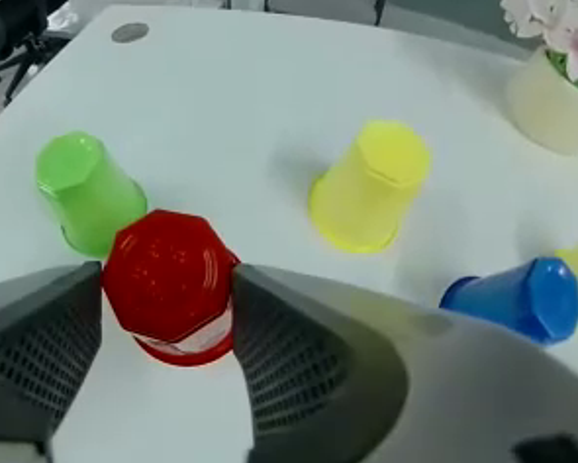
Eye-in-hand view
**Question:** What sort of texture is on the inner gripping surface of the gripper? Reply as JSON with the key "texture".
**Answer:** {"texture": "grid of small dark dimples or holes"}

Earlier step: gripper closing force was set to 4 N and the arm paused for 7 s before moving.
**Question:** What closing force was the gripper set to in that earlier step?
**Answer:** 4 N

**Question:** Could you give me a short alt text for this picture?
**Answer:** A robot gripper reaches around an upturned red cup on a white table with other colourful cups nearby.

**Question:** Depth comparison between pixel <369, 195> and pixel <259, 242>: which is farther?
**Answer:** Comparing how far pixel <369, 195> and pixel <259, 242> are from the camera, the farther is pixel <259, 242>.

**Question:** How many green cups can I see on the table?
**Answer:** Just one

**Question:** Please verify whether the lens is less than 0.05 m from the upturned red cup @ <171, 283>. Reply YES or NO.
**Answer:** NO.

